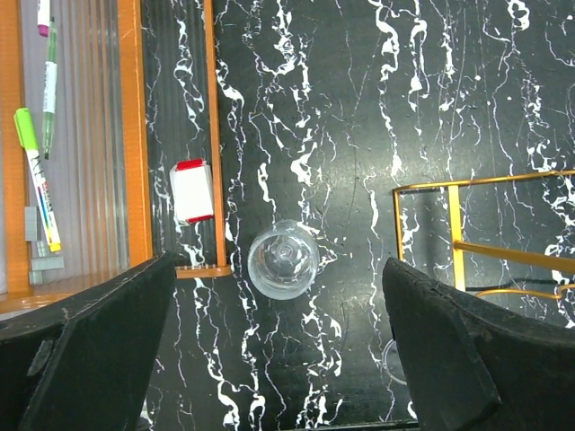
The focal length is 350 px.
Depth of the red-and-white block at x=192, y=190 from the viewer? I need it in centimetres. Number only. 46.1
